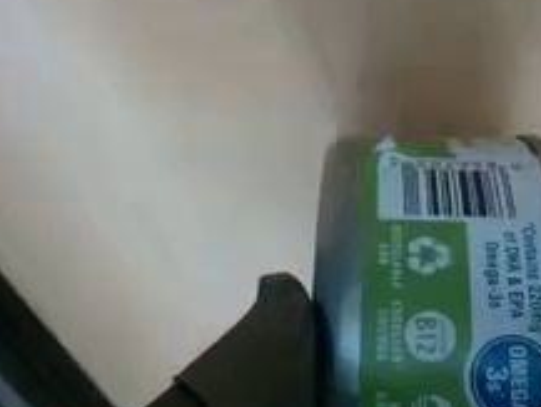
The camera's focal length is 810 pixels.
<question>Looking at this photo, what's the depth of the tin near 459,378 (cm)? No need to be exact. Tell me briefly.</question>
<answer>9 cm from the camera.</answer>
<question>I'd like the distance from the camera to the surface at 432,1. Give it in cm. No need to be exact. Answer in a sentence.</question>
<answer>That's 14 cm.</answer>
<question>I'd like the distance from the camera to the surface at 90,63. Give it in cm. No need to be exact. Answer in a sentence.</question>
<answer>I'd estimate 17 cm.</answer>
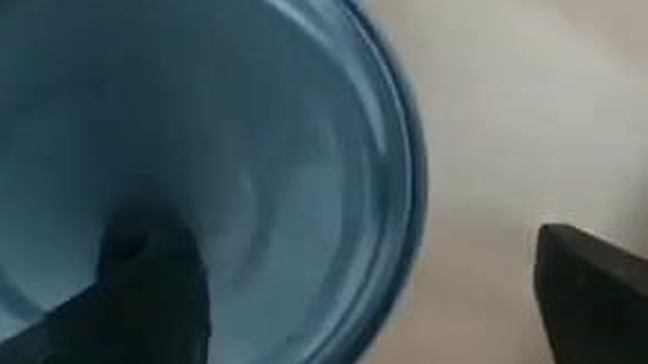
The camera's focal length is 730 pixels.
<question>Looking at this photo, what's the depth of the lid near 34,154 (cm)? No need to be exact. Tell me briefly.</question>
<answer>12 cm from the camera.</answer>
<question>I'd like the distance from the camera to the surface at 53,10. Give it in cm. No need to be exact. Answer in a sentence.</question>
<answer>That's 11 cm.</answer>
<question>I'd like the distance from the camera to the surface at 224,328. Give it in cm. No need to be exact. Answer in a sentence.</question>
<answer>I'd estimate 13 cm.</answer>
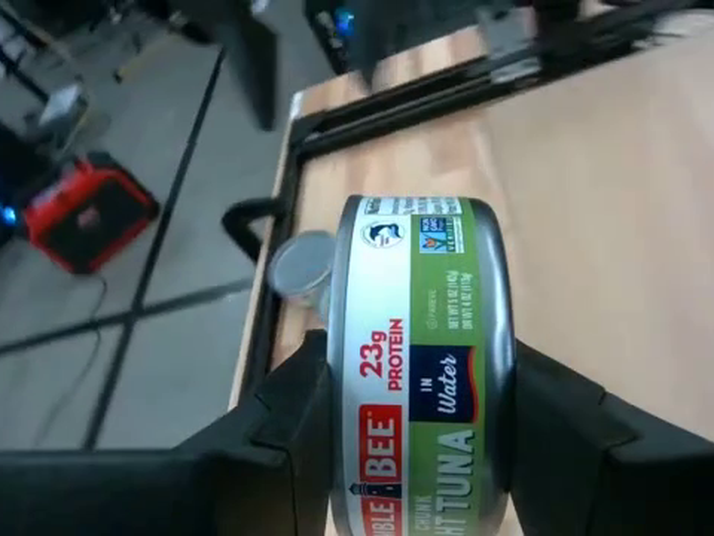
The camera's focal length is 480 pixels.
<question>Looking at this photo, what's the depth of the blue-grey-lidded tin near 423,372 (cm)? No need to be exact. Tell me briefly.</question>
<answer>8 cm from the camera.</answer>
<question>I'd like the distance from the camera to the surface at 131,37. Give it in cm. No need to be exact. Answer in a sentence.</question>
<answer>That's 444 cm.</answer>
<question>I'd like the distance from the camera to the surface at 693,134. Give it in cm. No need to be exact. Answer in a sentence.</question>
<answer>I'd estimate 28 cm.</answer>
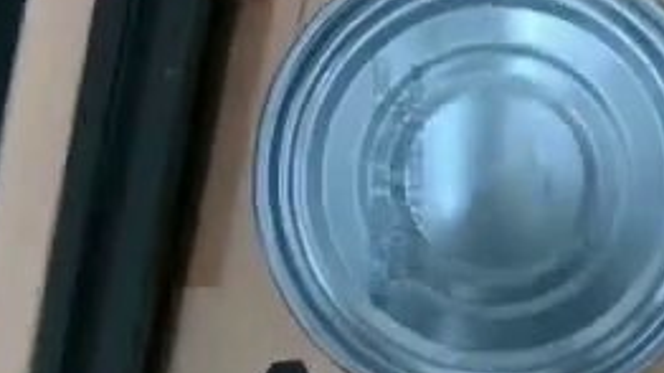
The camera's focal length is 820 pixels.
<question>Looking at this photo, what's the depth of the blue-grey tin near 495,176 (cm)? No need to be exact. Tell me briefly.</question>
<answer>14 cm from the camera.</answer>
<question>I'd like the distance from the camera to the black frame bar near 166,130. Give it in cm. No need to be exact. Answer in a sentence.</question>
<answer>That's 18 cm.</answer>
<question>I'd like the distance from the camera to the surface at 551,308. Give it in cm. No need to be exact. Answer in a sentence.</question>
<answer>I'd estimate 14 cm.</answer>
